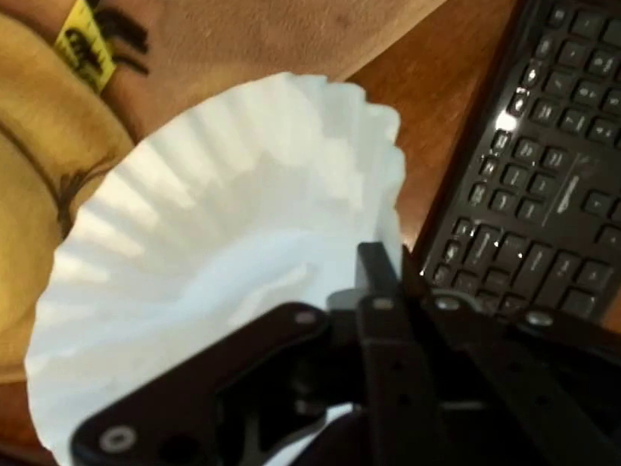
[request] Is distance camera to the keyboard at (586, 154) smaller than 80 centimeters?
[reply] yes
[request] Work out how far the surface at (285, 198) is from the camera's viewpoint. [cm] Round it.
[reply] Maybe 20 centimeters.
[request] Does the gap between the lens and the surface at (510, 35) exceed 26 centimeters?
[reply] yes
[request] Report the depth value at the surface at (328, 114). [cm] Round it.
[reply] Maybe 19 centimeters.
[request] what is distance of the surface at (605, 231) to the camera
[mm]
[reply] 386 millimeters or so.
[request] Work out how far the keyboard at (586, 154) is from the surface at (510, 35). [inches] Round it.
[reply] That's roughly 4 inches.
